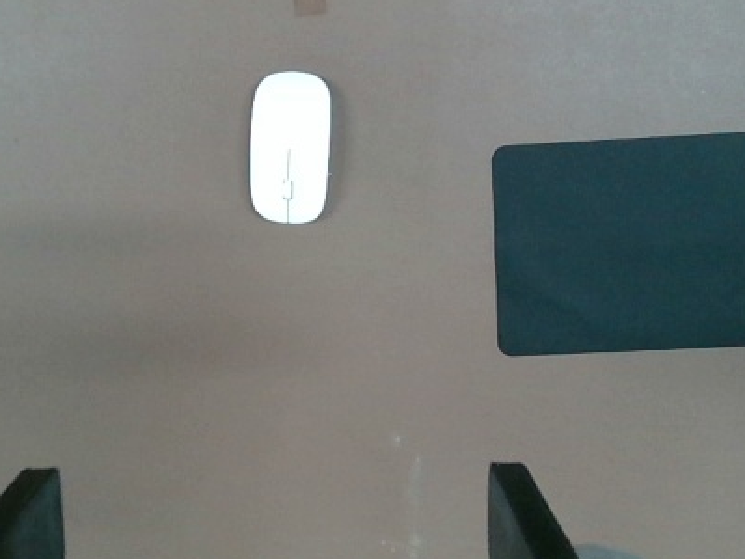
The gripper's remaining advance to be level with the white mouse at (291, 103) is 383 mm.
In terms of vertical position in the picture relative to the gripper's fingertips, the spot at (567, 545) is further down.
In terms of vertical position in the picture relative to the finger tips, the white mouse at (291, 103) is further up.
